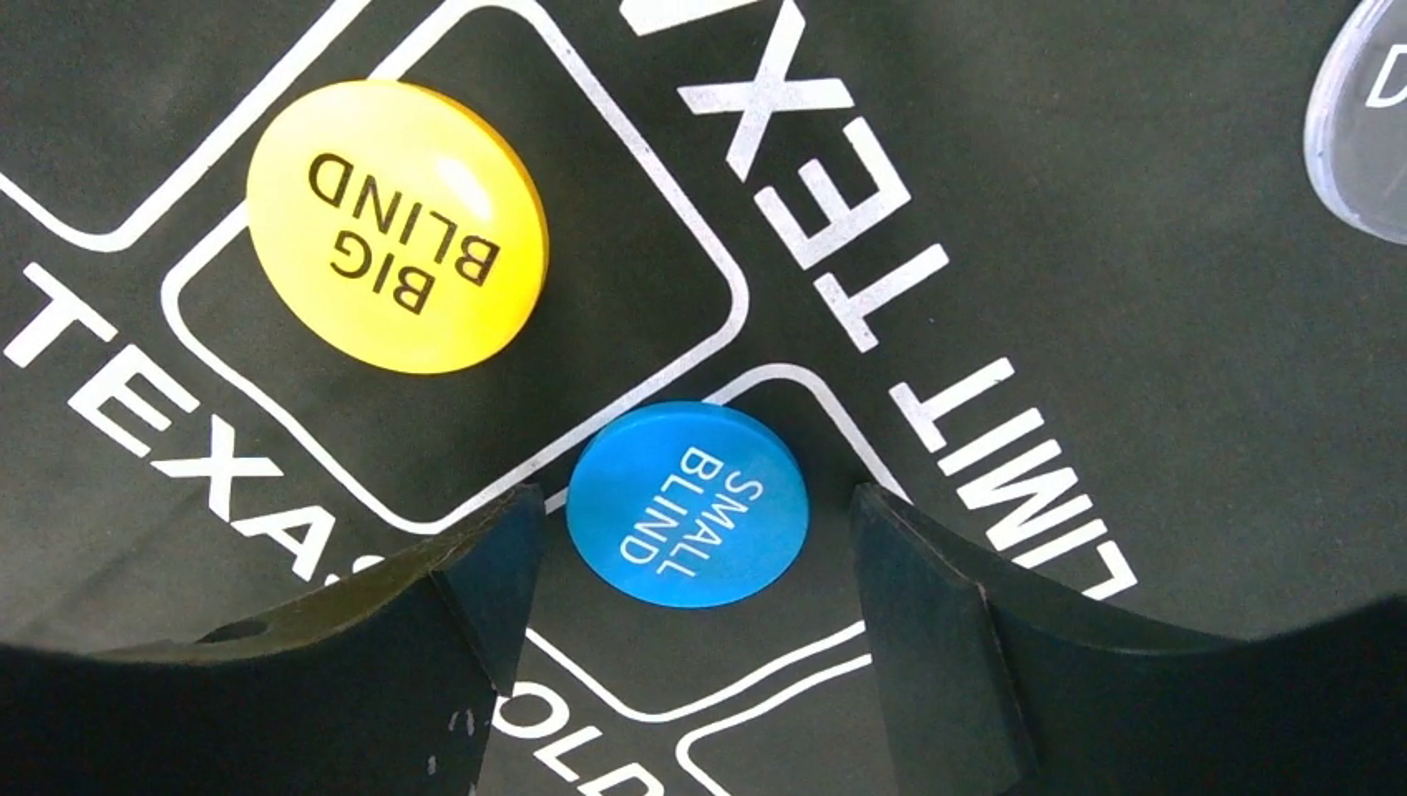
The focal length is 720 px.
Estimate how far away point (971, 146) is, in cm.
11.7
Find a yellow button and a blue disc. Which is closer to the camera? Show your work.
Yellow button: pixel (397, 223), depth ≈ 12.0 cm
Blue disc: pixel (686, 490), depth ≈ 14.6 cm
Compare the depths: 12.0 < 14.6
Answer: yellow button
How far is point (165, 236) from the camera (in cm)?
12.7
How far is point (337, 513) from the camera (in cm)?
15.7
